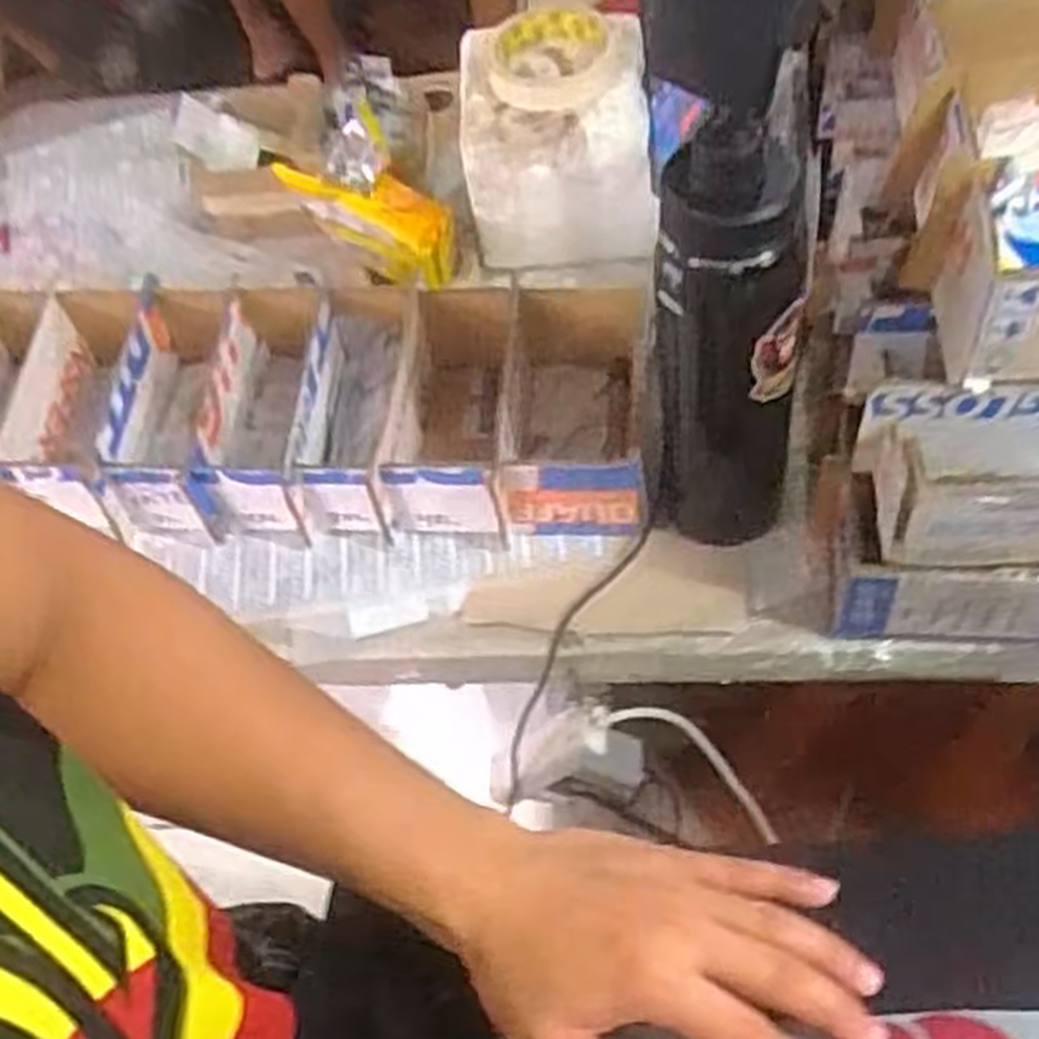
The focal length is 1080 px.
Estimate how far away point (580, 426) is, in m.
0.693
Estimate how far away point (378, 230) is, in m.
0.782
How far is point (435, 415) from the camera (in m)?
0.698
